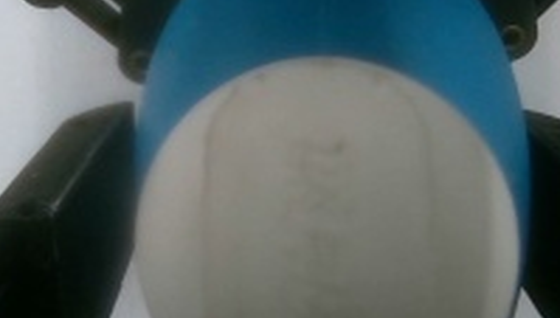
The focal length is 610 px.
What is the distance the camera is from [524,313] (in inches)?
13.28

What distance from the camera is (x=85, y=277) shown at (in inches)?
3.12

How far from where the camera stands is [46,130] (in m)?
0.34

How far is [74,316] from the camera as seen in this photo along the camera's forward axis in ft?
0.25

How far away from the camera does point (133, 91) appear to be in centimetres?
33.7

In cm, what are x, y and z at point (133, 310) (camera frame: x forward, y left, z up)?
(34.4, 8.2, -8.5)

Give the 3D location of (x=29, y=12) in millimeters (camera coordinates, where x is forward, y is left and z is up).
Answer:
(339, 143, 84)

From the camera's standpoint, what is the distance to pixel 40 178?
7.7 cm

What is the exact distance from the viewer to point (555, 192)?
0.09 metres

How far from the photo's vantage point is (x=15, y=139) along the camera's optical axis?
1.123 ft

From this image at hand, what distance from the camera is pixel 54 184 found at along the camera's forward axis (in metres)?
0.07
